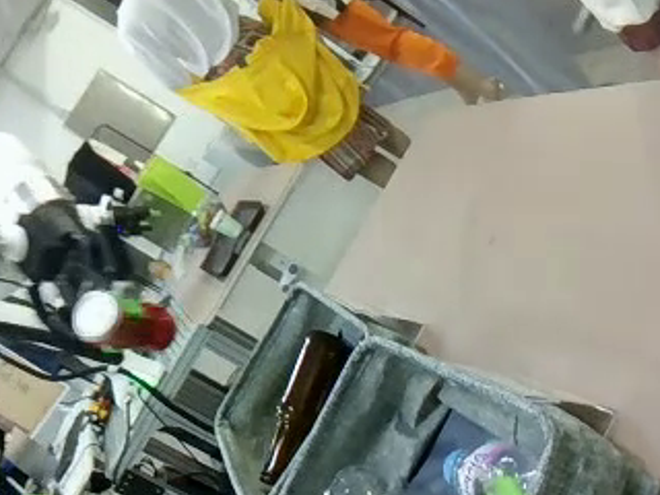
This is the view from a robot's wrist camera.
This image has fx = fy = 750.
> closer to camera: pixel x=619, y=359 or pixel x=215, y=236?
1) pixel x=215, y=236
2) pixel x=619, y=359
2
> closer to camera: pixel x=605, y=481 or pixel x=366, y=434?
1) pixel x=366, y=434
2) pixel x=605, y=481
2
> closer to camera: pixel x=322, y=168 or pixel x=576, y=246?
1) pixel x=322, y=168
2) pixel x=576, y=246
2
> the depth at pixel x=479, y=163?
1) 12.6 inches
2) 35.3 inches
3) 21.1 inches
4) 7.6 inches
2
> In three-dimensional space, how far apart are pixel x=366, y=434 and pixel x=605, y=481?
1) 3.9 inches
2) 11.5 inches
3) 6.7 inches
2
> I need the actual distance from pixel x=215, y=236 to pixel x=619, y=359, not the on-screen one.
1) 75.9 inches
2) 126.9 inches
1
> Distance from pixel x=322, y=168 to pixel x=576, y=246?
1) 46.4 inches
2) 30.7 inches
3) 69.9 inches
3
